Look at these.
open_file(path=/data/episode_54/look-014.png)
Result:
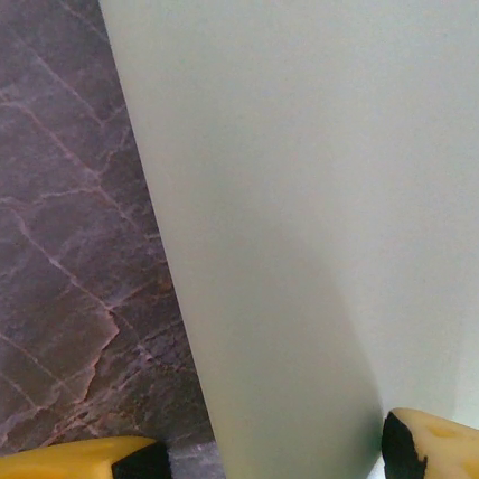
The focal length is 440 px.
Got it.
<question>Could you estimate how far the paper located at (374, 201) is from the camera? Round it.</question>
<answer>Looks like 8 cm.</answer>
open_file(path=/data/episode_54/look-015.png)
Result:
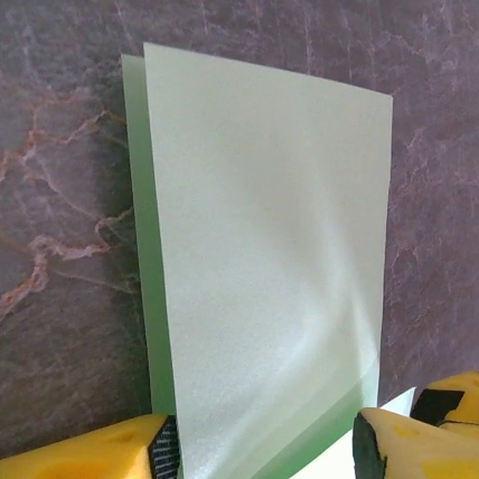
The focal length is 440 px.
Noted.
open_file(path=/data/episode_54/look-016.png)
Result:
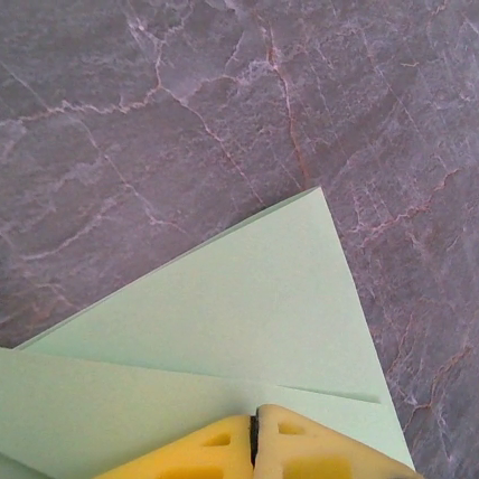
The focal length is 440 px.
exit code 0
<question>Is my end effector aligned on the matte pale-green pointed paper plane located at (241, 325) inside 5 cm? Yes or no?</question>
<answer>yes</answer>
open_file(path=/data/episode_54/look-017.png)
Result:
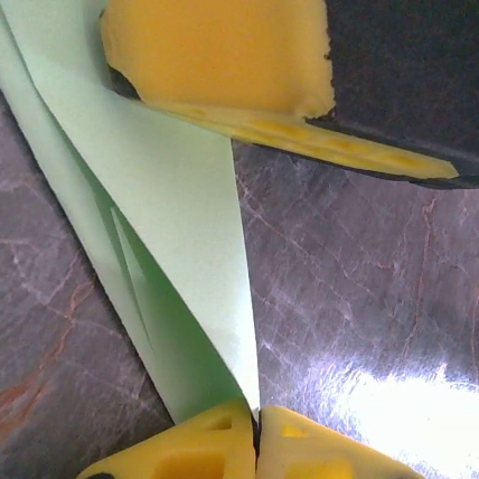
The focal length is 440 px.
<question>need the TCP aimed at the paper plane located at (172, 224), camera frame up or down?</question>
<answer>Direction: up.</answer>
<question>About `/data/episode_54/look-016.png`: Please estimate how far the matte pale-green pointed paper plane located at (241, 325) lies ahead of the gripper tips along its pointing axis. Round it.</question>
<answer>About 1 cm along the axis.</answer>
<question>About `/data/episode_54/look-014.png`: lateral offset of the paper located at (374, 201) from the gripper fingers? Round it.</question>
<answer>Looks like 2 cm to the right.</answer>
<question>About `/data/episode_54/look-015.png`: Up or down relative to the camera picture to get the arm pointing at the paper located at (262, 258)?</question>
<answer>Go up.</answer>
